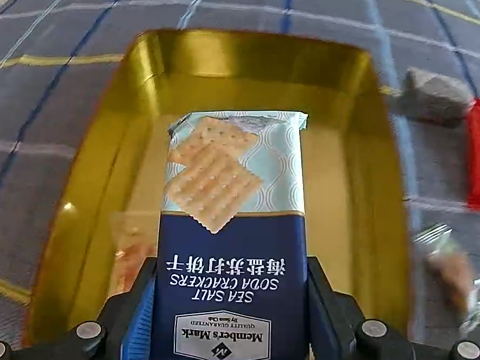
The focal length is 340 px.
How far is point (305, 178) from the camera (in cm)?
21.9
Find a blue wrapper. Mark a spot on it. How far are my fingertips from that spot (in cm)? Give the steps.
Where the fingertips would meet: pixel (231, 266), depth ≈ 13.1 cm
Blue wrapper: pixel (228, 351), depth ≈ 9.3 cm
Ahead = object depth − fingertip depth = 9.3 − 13.1 = -3.8 cm
Right of the fingertips ≈ -0.1 cm
Down from the fingertips ≈ 1.8 cm
Straight-line distance = √(ahead² + right² + down²) = √((-3.8)² + (-0.1)² + 1.8²) = 4.2 cm
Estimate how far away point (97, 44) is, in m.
0.304
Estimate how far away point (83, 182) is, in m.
0.178
